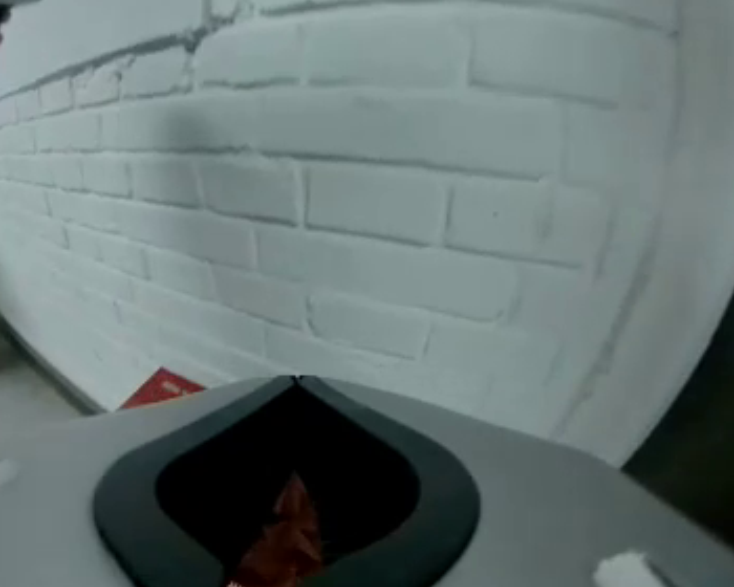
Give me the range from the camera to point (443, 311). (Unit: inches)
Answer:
That's 11 in.
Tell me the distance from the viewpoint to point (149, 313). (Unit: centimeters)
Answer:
That's 41 cm.
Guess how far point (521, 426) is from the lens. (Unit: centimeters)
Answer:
Its depth is about 33 cm.
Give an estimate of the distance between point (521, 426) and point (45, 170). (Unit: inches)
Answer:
Best guess: 30 in.
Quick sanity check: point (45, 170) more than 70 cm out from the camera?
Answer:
No.
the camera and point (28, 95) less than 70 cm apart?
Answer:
Yes.
